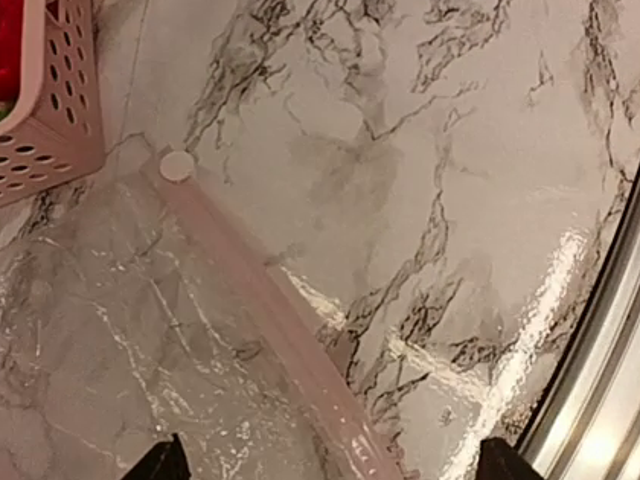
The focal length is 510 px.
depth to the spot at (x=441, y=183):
0.232 m
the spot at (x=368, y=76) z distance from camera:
0.244 m
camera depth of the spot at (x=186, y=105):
0.250 m
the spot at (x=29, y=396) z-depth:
0.234 m
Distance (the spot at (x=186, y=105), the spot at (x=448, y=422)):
0.198 m
